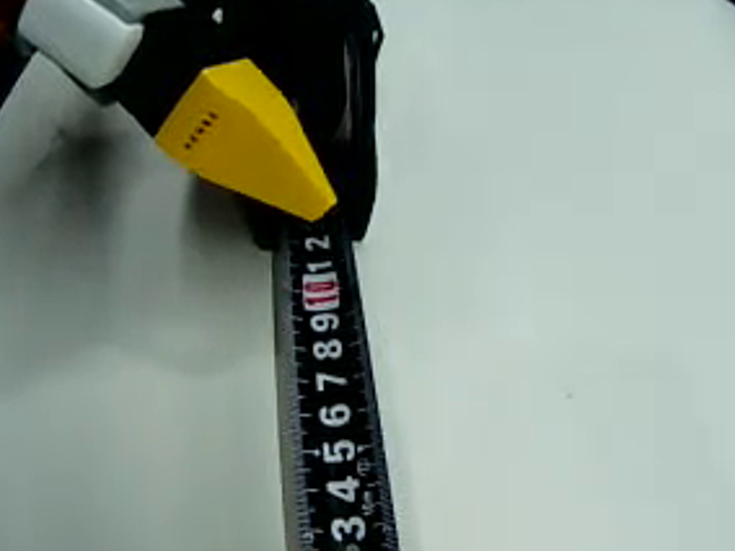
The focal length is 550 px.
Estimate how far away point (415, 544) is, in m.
0.135
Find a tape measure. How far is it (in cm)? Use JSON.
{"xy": [337, 492], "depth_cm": 12.8}
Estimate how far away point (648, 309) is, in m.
0.169
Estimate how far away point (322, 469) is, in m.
0.131
